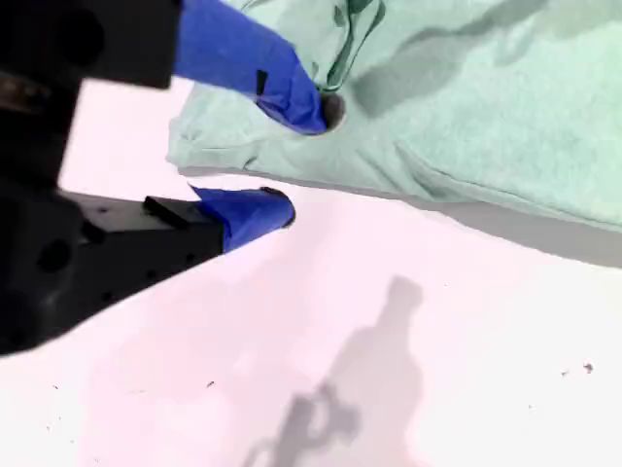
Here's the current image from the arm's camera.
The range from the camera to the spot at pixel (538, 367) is 12.9 centimeters.
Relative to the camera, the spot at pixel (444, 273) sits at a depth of 15.0 centimeters.
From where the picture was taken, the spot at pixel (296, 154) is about 18.6 centimeters away.
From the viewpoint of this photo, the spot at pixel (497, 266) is 14.1 centimeters away.
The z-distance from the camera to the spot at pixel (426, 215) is 15.7 centimeters.
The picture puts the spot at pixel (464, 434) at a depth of 13.8 centimeters.
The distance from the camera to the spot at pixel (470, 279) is 14.5 centimeters.
